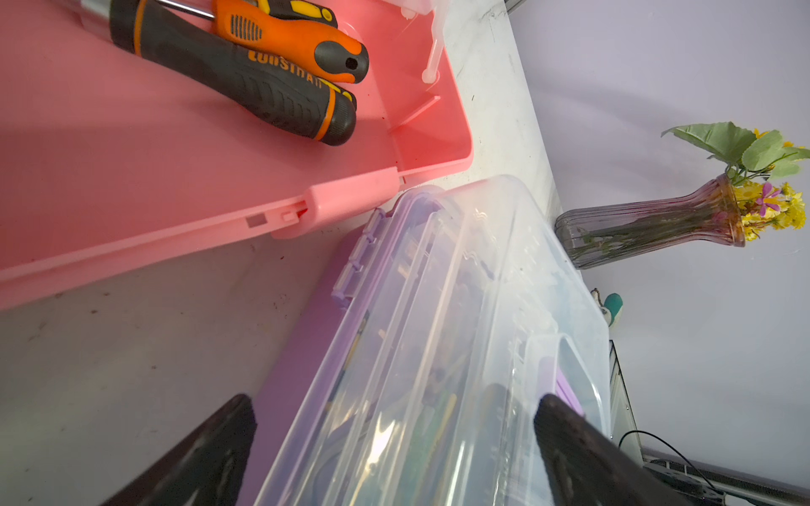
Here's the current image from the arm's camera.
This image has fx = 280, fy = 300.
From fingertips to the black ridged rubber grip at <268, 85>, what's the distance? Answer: Estimated at 16.2 centimetres.
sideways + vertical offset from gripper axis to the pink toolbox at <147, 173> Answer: Move the gripper 12.0 centimetres to the left and 5.8 centimetres up.
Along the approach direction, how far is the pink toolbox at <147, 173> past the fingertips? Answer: Around 7.4 centimetres to go.
